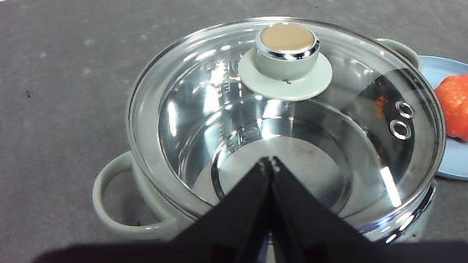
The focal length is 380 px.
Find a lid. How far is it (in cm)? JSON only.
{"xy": [362, 142], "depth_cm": 34.3}
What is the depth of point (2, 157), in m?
0.43
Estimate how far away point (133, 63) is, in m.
0.55
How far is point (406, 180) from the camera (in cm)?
25.2
